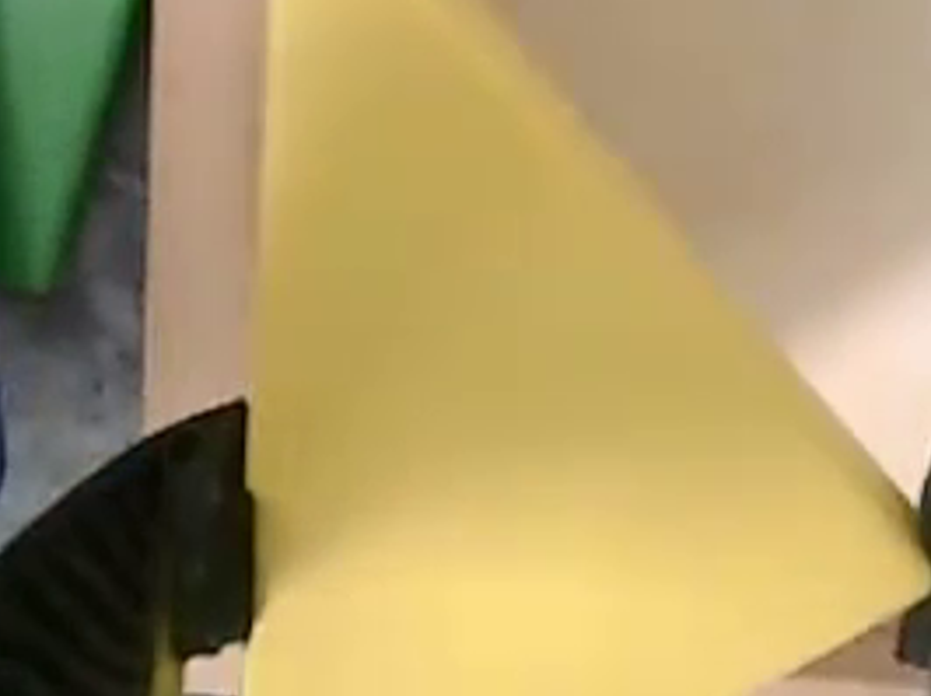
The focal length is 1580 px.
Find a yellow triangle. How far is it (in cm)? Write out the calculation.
Pixel: (568, 512)
Edge pixels: (252, 390), (829, 416)
Size in the image = √((829 − 252)² + (416 − 390)²) = 578 px
Physical size ≈ 4.1 cm
Distance from the camera = focal length × physical size ÷ size in the image = 1580 × 4.1 ÷ 578 = 11.2 cm
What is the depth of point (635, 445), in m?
0.111
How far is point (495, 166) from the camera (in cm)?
10.5
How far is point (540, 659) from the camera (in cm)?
12.1
